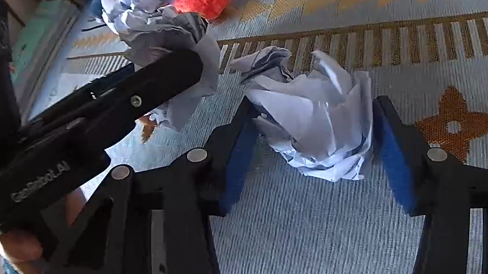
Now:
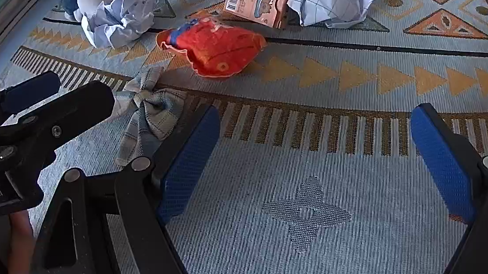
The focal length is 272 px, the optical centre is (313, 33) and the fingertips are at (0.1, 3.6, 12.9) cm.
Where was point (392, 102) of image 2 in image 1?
[351, 17]
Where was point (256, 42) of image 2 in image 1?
out of view
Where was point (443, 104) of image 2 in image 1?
[408, 11]
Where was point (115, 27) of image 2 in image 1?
[126, 12]
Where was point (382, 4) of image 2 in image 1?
out of view
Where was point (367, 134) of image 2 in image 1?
[324, 50]
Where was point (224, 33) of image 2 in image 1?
out of view
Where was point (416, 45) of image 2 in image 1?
out of view
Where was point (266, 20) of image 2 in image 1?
out of view
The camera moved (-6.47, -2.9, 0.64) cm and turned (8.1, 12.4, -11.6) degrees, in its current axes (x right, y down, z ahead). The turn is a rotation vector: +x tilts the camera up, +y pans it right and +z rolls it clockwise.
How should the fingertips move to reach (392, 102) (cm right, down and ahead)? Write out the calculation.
Match in image 1: (351, 17)
Lens distortion: small
With the camera's turn undone = (351, 17) rotated by (-8.1, -12.4, 11.6) degrees = (291, 57)
Disparity in x = 291 − 392 = -101 px
Pixels from centre = 291 − 313 = -22 px
Depth = (focal length × move right − pixels from centre × move ahead) / disparity = (272 × (-6.47) − (-22) × 0.64) / (-101) = (-1759.84 − (-14.08)) / (-101) = -1745.76 / (-101) = 17.3 cm
Right of the camera ≈ 5.3 cm
Down from the camera ≈ 4.6 cm
From the fingertips = (right, down, depth) − fingertips = (5.3, 4.6, 17.3) − (0.1, 3.6, 12.9) = (5.2, 1.0, 4.4) cm
Would the fingertips close on that exact spot? no
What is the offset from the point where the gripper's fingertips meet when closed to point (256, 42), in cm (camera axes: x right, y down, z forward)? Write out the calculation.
Match in image 1: out of view, so can't triangulate
Depth by eye ≈ 18.2 cm
Right of the camera = (x − centre x) × depth / focal length = (256 − 313) × 18.2 / 272 = -3.8 cm
Down from the camera = (y − centre y) × depth / focal length = (42 − 33) × 18.2 / 272 = 0.6 cm
From the fingertips = (right, down, depth) − fingertips = (-3.8, 0.6, 18.2) − (0.1, 3.6, 12.9) = (-3.9, -3.0, 5.3) cm
Would the fingertips close on that exact spot? no
